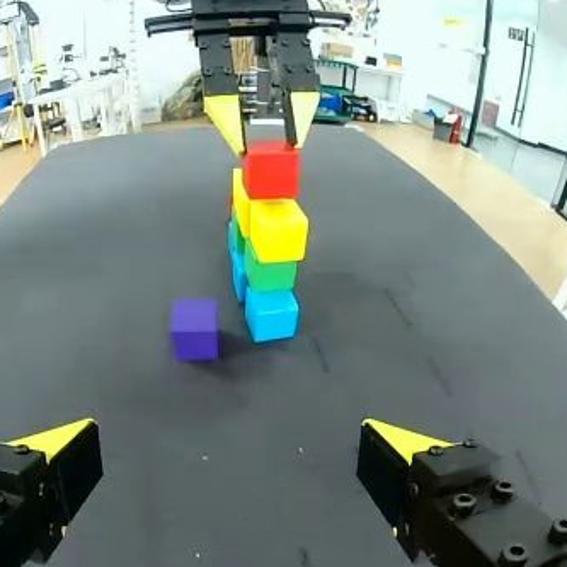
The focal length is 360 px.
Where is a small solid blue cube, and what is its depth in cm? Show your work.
Pixel: (271, 310)
Edge pixels: (272, 292), (272, 339)
Size in pixels = 339 - 292 = 47 px
Physical size ~ 3.4 cm
Depth = focal length * physical size / size in pixels = 360 * 3.4 / 47 = 26.0 cm
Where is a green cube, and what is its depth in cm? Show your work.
Pixel: (263, 276)
Edge pixels: (246, 265), (297, 265)
Size in pixels = 297 - 246 = 51 px
Physical size ~ 3.4 cm
Depth = focal length * physical size / size in pixels = 360 * 3.4 / 51 = 24.0 cm
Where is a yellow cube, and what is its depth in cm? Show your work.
Pixel: (278, 222)
Edge pixels: (251, 231), (307, 231)
Size in pixels = 307 - 251 = 56 px
Physical size ~ 3.5 cm
Depth = focal length * physical size / size in pixels = 360 * 3.5 / 56 = 22.5 cm
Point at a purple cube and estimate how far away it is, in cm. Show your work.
Pixel: (194, 315)
Edge pixels: (194, 298), (194, 360)
Size in pixels = 360 - 298 = 62 px
Physical size ~ 4.1 cm
Depth = focal length * physical size / size in pixels = 360 * 4.1 / 62 = 23.8 cm
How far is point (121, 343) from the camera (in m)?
0.255
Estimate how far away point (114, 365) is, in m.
0.238
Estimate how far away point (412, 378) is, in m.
0.230
